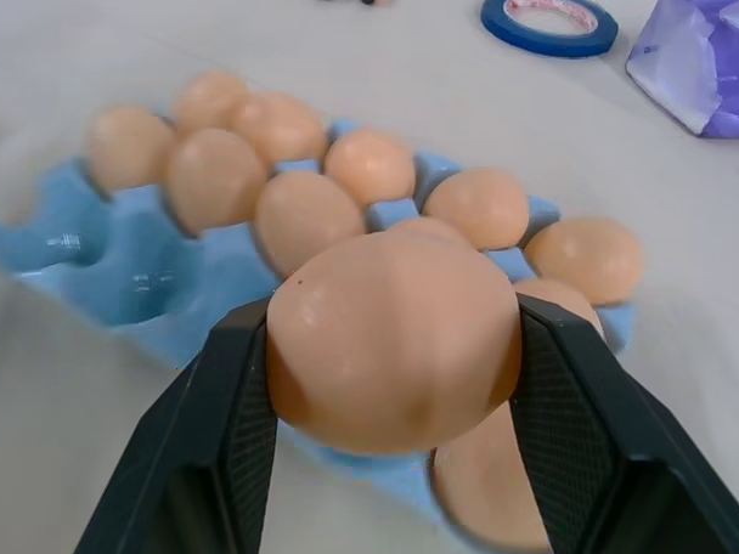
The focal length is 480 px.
Measured from the camera, pixel column 300, row 356 is 8.1 cm away.
The camera sees pixel column 303, row 129 at a depth of 21.3 cm.
Pixel column 567, row 71 sits 36.5 cm from the camera.
Measured from the camera, pixel column 582, row 354 is 7.1 cm away.
The distance between the lens and pixel column 329, row 187 is 18.3 cm.
The depth of pixel column 336, row 414 is 8.0 cm.
The distance from pixel column 300, row 356 to pixel column 582, row 354 is 4.4 cm.
